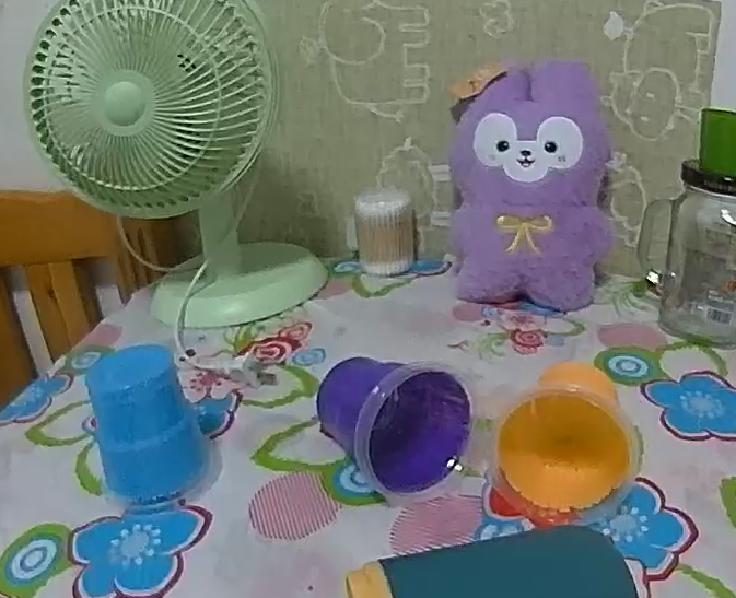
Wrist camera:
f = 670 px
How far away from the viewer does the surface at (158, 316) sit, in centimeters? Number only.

62.8

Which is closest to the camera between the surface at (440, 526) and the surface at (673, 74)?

surface at (440, 526)

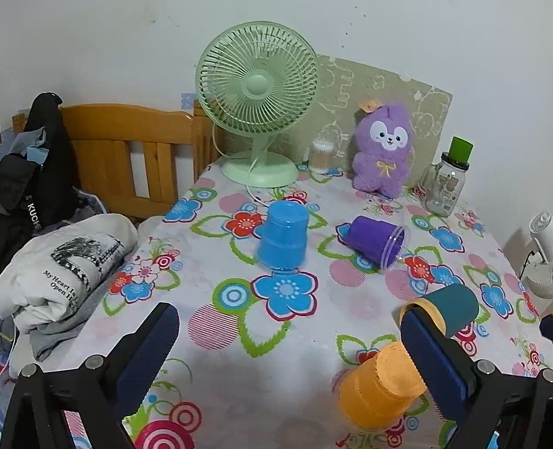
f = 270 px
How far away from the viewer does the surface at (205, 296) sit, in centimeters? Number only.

31.4

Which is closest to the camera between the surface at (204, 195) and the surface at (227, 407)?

surface at (227, 407)

